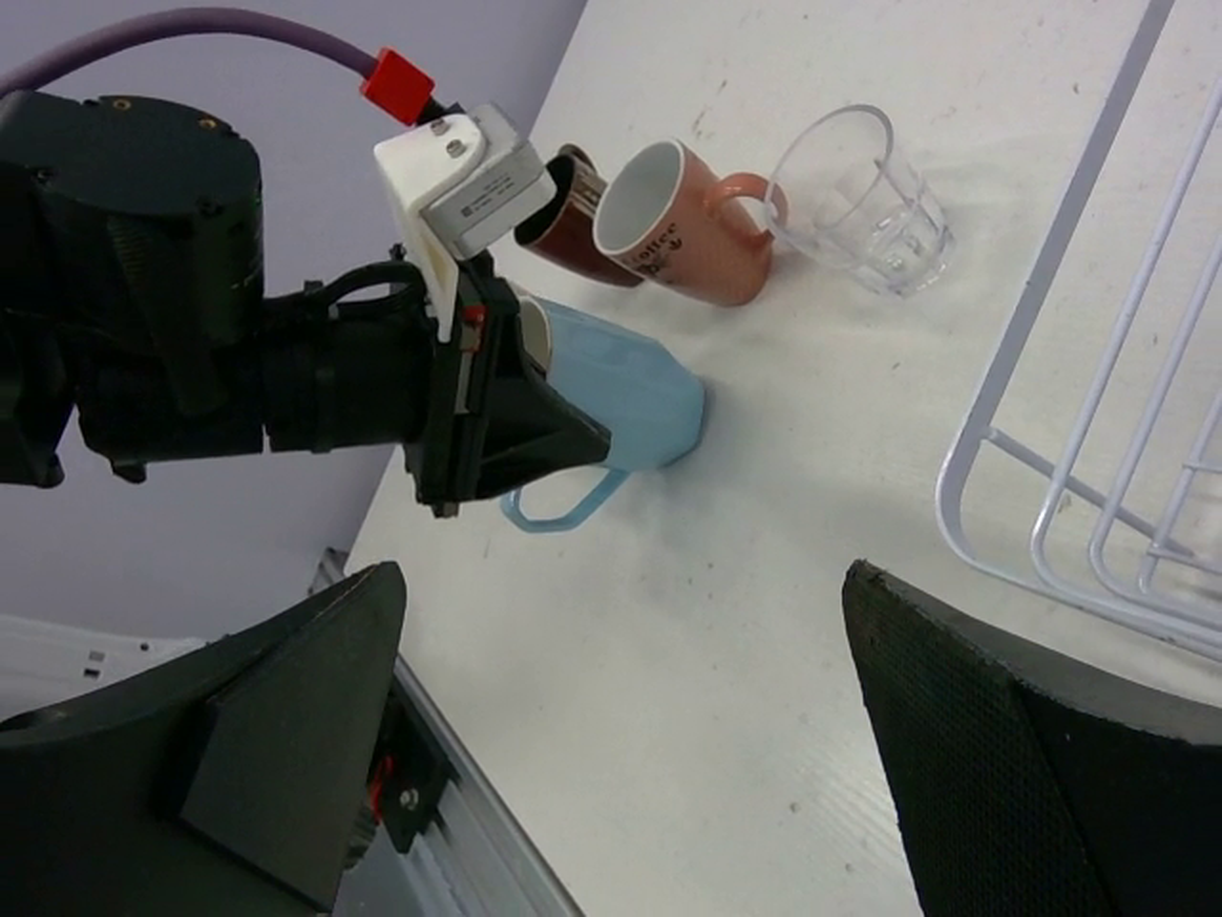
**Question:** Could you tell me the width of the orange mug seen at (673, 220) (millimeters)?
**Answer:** Approx. 60 mm.

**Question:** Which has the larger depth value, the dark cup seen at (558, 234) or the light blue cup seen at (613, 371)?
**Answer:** The dark cup.

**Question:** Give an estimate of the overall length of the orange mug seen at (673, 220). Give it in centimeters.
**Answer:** Approx. 9.8 cm.

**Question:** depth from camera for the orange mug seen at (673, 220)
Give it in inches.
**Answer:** Approx. 14.6 in.

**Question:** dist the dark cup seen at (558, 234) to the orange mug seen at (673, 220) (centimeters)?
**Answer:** Approx. 12.2 cm.

